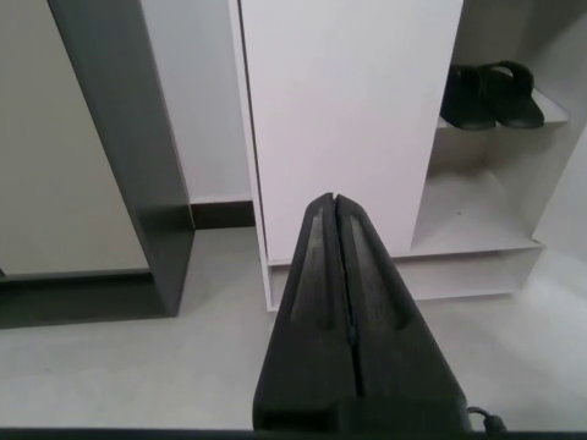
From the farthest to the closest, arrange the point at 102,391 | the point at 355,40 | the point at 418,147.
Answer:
the point at 102,391 → the point at 418,147 → the point at 355,40

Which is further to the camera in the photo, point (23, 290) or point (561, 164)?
point (23, 290)

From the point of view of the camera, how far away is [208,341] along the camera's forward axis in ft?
2.434

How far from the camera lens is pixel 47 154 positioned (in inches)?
20.84

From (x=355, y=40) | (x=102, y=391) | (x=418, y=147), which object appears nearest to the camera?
(x=355, y=40)

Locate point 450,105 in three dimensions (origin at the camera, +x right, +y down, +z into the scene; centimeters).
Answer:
(23.9, -17.5, 61.3)

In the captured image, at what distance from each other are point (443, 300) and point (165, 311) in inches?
21.14

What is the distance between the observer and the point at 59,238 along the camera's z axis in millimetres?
624

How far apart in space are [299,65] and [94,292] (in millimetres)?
593

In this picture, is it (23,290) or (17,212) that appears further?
(23,290)

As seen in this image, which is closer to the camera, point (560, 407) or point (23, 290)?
point (560, 407)

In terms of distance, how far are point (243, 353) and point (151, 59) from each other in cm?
54.0

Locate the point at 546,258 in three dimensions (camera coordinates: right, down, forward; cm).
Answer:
(49.5, 7.5, 77.8)

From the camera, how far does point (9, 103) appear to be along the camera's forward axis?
0.484 m

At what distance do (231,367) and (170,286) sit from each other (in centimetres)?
18.8

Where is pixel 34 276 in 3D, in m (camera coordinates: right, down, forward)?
(-0.431, 0.095, 0.677)

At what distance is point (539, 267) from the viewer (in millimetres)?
797

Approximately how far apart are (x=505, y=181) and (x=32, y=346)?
95.5 cm

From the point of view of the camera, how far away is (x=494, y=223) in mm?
747

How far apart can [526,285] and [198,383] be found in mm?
650

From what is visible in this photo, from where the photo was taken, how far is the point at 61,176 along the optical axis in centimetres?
55.1

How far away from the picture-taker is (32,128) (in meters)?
0.506

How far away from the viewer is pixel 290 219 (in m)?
0.624
